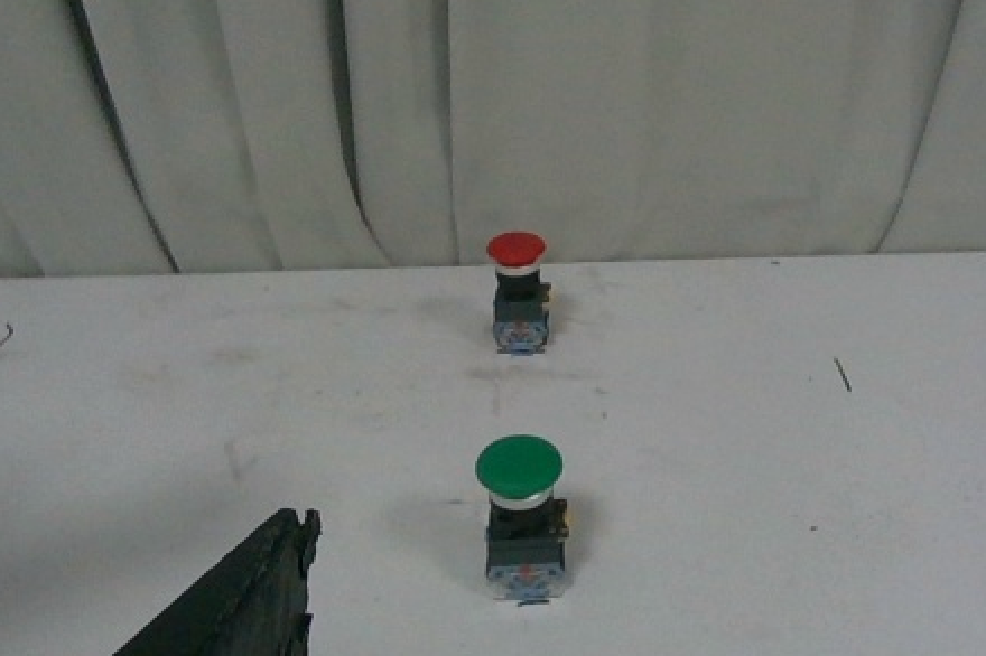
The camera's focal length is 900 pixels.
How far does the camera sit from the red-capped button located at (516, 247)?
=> 57.3 centimetres
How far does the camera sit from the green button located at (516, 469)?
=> 38.7 centimetres
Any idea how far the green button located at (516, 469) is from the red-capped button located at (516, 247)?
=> 21.7 centimetres
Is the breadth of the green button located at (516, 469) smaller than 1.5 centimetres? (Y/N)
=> N
